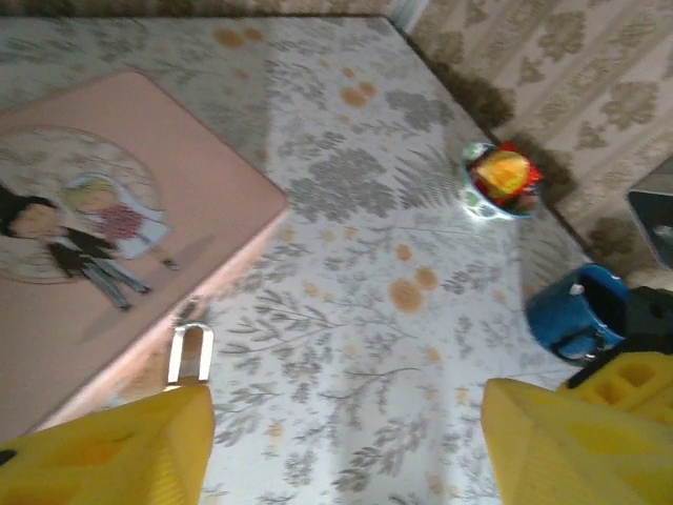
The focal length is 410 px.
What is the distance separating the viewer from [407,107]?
62.5 cm

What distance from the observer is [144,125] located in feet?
1.014

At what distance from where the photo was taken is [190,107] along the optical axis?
1.480ft

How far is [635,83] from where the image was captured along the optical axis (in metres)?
0.553

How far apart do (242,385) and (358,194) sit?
0.259 m

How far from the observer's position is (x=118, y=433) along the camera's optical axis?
0.072 m

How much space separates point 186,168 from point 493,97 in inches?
23.32

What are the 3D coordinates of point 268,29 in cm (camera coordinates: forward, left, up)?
(58.3, 10.3, 32.0)

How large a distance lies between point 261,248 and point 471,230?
303 millimetres

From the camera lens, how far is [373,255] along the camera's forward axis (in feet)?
1.480

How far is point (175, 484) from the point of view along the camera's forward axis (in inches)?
3.00

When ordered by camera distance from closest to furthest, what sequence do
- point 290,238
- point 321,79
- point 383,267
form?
1. point 290,238
2. point 383,267
3. point 321,79

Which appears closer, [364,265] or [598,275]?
[364,265]

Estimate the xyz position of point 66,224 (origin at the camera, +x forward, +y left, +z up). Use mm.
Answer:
(250, 168, 18)

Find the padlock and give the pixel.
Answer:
(190, 352)

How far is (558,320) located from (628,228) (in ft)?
0.922

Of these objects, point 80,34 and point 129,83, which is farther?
point 80,34

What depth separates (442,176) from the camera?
22.56 inches
